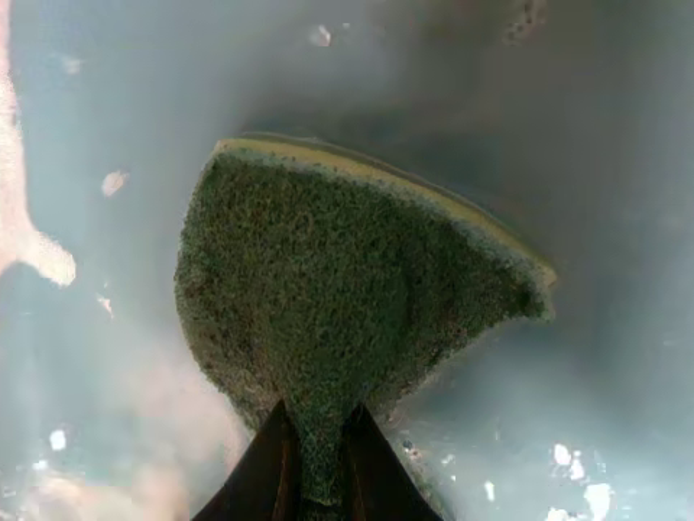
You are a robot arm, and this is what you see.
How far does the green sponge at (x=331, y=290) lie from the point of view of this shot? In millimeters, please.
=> I'd say 85 millimeters.
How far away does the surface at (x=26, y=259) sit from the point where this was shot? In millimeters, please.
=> 105 millimeters or so.
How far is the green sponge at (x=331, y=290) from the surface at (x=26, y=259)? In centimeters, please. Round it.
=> About 7 centimeters apart.
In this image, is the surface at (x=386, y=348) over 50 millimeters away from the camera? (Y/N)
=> Y
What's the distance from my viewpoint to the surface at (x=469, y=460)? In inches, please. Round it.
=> Its depth is about 4 inches.
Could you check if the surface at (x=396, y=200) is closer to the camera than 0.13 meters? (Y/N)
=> Y
